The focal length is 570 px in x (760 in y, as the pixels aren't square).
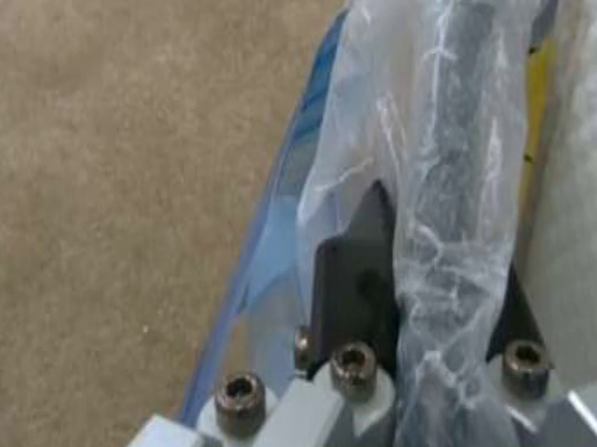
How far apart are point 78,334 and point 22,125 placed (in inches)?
6.21

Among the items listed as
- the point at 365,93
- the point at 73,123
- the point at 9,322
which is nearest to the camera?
the point at 365,93

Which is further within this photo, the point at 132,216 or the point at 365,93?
the point at 132,216

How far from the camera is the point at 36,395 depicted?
378mm

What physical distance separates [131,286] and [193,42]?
8.23 inches

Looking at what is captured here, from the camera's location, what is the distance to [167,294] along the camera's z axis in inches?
16.56

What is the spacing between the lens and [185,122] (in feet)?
1.642

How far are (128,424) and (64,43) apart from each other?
0.286 meters

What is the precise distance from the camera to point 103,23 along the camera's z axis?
1.802 feet

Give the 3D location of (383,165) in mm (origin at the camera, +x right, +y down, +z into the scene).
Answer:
(22, -11, 141)

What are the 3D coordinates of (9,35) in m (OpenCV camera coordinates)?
(-0.253, -0.125, 0.528)

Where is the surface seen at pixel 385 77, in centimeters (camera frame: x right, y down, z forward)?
(2.2, -2.8, 14.3)

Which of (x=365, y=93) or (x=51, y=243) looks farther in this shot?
(x=51, y=243)

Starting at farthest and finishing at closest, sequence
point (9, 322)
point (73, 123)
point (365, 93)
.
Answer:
point (73, 123) → point (9, 322) → point (365, 93)

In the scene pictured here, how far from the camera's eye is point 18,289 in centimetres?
41.1

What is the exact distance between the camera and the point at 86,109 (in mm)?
496

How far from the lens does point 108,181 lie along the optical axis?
0.462 metres

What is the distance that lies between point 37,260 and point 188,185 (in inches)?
4.57

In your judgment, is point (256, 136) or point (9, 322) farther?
point (256, 136)

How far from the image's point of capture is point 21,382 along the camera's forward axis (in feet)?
1.249

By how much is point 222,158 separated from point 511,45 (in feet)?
1.252

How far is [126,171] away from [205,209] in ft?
0.225

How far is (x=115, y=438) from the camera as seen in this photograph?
1.211ft
